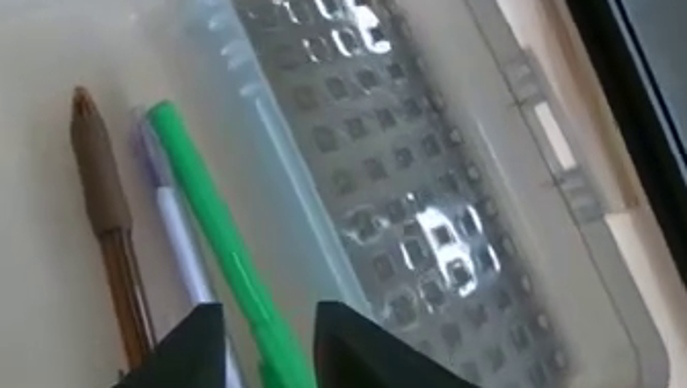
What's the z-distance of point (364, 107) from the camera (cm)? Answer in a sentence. Point (364, 107) is at a depth of 26.8 centimetres.
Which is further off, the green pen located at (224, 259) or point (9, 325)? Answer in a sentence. Out of the green pen located at (224, 259) and point (9, 325), the one further from the camera is the green pen located at (224, 259).
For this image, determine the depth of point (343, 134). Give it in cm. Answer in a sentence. The estimated depth of point (343, 134) from the camera is 25.8 centimetres.
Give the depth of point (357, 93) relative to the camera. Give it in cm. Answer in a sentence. Point (357, 93) appears at a camera distance of 26.8 centimetres.
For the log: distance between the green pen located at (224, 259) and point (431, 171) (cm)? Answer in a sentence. From the green pen located at (224, 259) to point (431, 171) it is 11.0 centimetres.
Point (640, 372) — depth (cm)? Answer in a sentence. Point (640, 372) appears at a camera distance of 28.4 centimetres.
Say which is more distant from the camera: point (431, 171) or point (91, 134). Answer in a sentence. Out of point (431, 171) and point (91, 134), the one further from the camera is point (431, 171).
